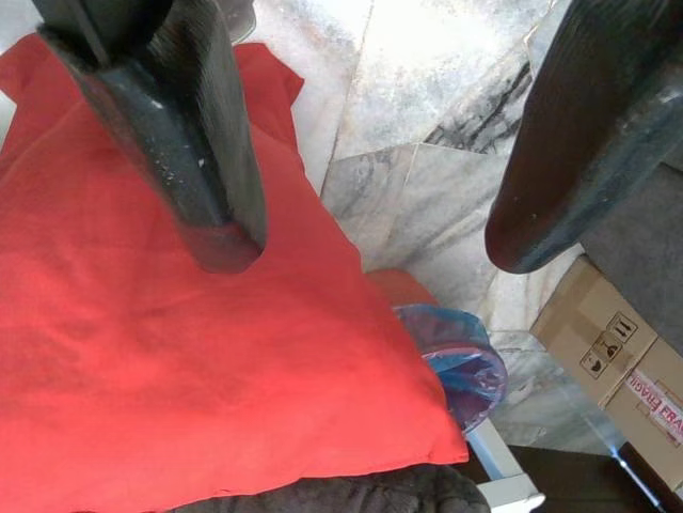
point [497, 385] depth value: 693 mm
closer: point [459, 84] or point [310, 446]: Point [310, 446]
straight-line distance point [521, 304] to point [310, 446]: 898 mm
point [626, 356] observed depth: 847 mm
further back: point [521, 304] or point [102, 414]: Point [521, 304]
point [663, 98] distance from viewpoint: 52 mm
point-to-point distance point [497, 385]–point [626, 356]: 356 mm
